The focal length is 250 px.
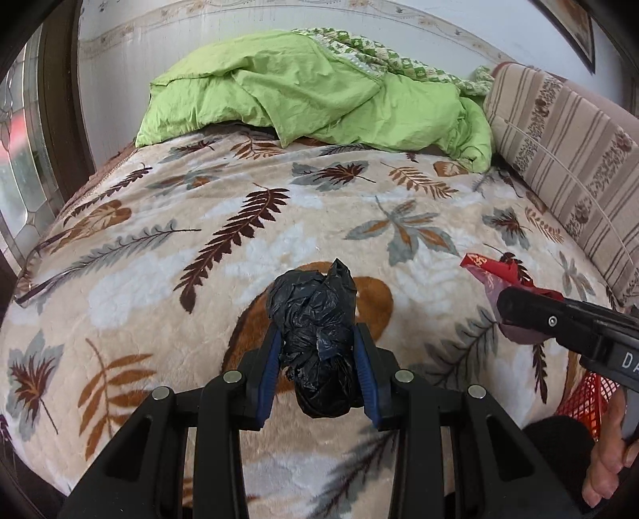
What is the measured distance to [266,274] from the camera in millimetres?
235

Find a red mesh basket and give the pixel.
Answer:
(587, 403)

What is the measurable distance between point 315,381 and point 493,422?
71 mm

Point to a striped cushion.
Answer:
[566, 151]

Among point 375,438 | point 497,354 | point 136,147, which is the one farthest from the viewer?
point 136,147

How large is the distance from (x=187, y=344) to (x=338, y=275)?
13.4 centimetres

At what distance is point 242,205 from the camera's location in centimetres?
32.3

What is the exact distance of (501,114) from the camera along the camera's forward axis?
50.5 centimetres

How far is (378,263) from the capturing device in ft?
0.868

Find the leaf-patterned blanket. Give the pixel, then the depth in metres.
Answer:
[239, 223], 0.293 metres

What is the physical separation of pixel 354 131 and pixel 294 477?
0.680 meters

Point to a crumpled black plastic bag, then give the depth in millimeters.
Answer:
(317, 339), 104 millimeters

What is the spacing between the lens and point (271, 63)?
0.431 m

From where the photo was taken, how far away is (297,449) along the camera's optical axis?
12.7 cm

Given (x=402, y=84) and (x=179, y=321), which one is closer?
(x=179, y=321)

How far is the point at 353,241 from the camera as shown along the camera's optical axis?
0.947 ft

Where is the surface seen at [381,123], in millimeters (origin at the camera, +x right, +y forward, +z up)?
(167, 564, 381)

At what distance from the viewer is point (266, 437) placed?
0.427 ft

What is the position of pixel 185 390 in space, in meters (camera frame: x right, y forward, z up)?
(-0.096, 0.142, -0.089)

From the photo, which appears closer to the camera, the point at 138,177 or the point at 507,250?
the point at 507,250

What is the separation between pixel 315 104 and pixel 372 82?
0.200 m

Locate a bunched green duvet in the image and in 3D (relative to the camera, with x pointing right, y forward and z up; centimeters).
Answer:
(319, 92), at (0.2, 48.6, 42.0)
